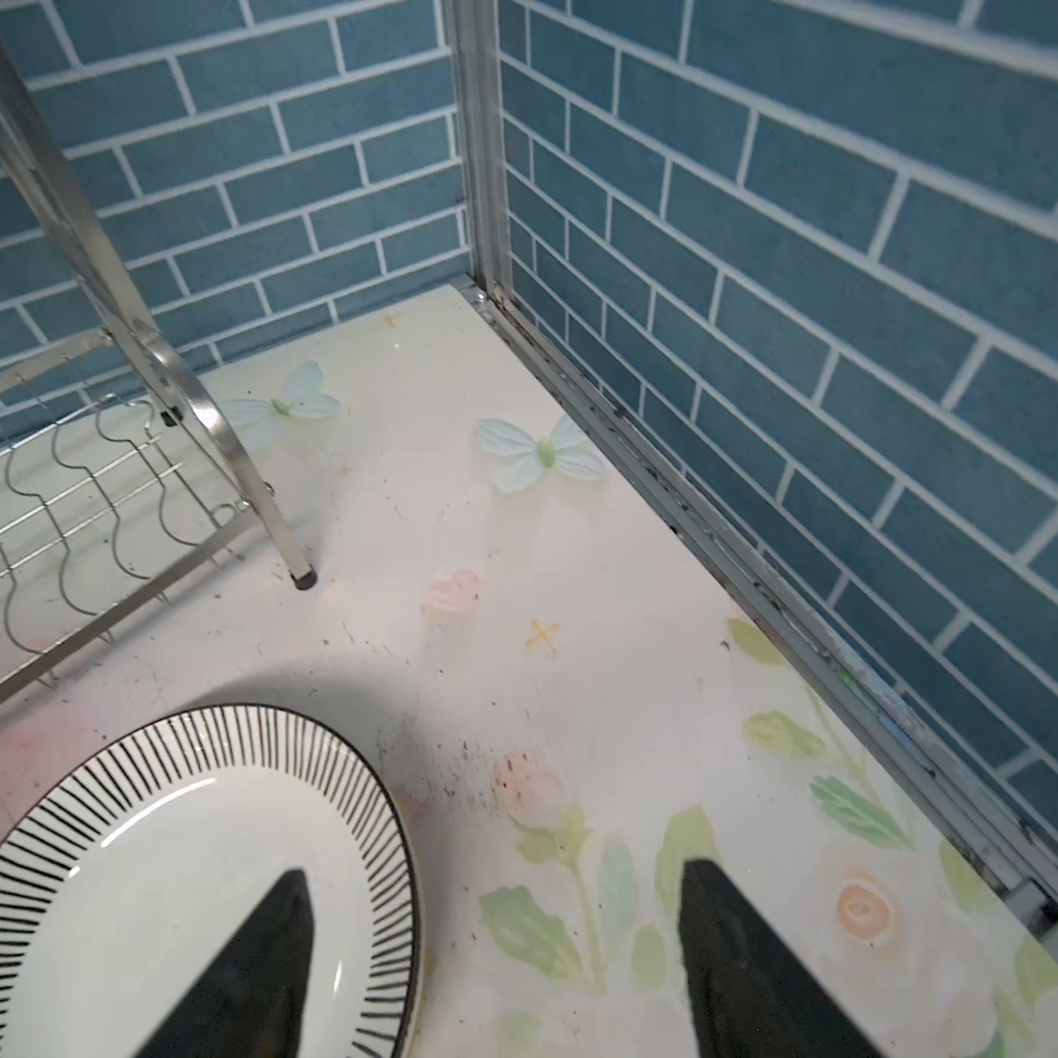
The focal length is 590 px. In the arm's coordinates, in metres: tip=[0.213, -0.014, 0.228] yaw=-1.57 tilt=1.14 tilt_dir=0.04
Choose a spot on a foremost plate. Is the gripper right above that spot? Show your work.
Foremost plate: pixel (131, 872)
Spot straight below the gripper: (530, 995)
Gap right in the picture ≈ -0.200 m
Gap up in the picture ≈ 0.047 m
Picture right, in the arm's axes = (cos(yaw), sin(yaw)) = (cos(-1.57), sin(-1.57)) = (0.001, -1.000)
Picture up, in the arm's axes = (-sin(yaw), cos(yaw)) = (1.000, 0.001)
Move = gap right × picture right + gap up × picture up = -0.200 × (0.001, -1.000) + 0.047 × (1.000, 0.001) = (0.047, 0.200) m
New position = tip + move = (0.213, -0.014) + (0.047, 0.200) = (0.260, 0.186) m
Length of the move = √(0.047² + 0.200²) = 0.205 m
Lined up (within 0.02 m)? 0.205 ≥ 0.02, so no
